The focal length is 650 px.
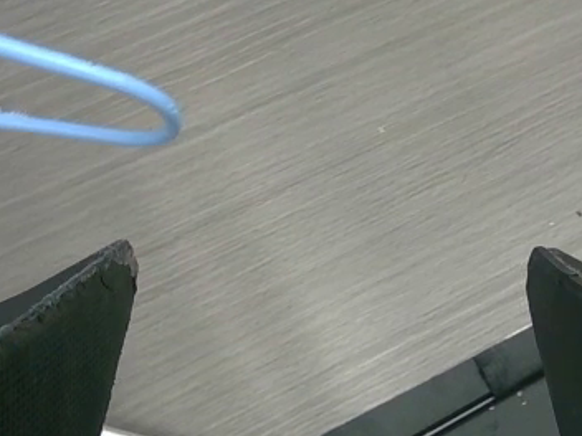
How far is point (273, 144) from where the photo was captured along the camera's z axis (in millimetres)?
474

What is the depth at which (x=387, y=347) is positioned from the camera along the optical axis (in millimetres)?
451

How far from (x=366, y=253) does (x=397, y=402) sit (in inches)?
4.12

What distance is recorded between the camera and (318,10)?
492 mm

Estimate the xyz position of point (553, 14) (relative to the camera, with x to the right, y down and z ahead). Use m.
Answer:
(0.210, -0.164, 0.495)

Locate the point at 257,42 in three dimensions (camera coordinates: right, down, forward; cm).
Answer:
(-2.5, -13.3, 48.7)

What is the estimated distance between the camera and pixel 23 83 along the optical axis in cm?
48.0

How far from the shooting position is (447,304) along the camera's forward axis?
45.6cm

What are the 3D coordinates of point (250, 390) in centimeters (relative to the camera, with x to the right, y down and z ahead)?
(-2.6, 11.5, 44.6)

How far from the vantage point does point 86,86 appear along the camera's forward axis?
480mm

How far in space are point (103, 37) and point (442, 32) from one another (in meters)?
0.257

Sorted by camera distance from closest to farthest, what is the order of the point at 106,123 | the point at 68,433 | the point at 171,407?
the point at 68,433 < the point at 171,407 < the point at 106,123

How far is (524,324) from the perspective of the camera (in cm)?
45.4

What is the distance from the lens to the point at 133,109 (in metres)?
0.477

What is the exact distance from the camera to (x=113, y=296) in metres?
0.139

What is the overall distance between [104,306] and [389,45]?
400 mm

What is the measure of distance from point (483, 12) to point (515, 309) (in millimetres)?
232

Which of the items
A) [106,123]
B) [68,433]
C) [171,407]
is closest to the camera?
[68,433]

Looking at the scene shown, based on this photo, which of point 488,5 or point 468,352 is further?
point 488,5

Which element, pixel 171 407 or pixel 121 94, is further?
pixel 121 94

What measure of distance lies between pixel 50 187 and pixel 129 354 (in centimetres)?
12.8

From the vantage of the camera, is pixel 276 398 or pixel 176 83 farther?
pixel 176 83

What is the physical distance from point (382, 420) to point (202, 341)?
134mm
